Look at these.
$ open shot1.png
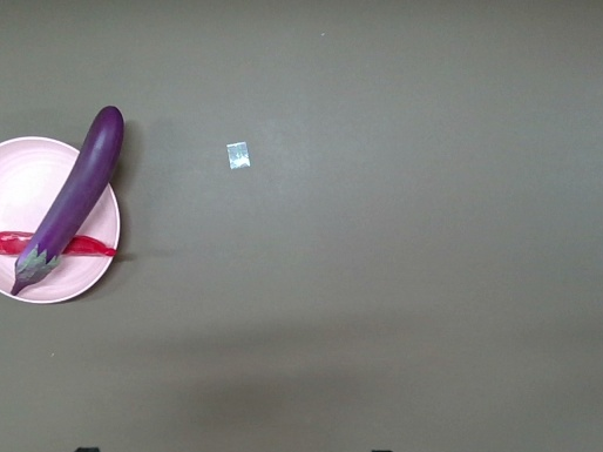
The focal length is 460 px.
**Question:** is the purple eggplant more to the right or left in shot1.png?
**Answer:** Left

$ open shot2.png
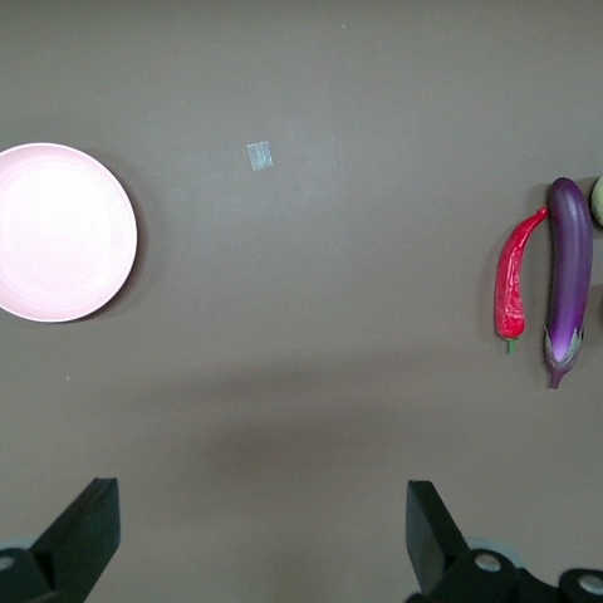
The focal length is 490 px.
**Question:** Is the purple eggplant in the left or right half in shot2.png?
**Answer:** Right

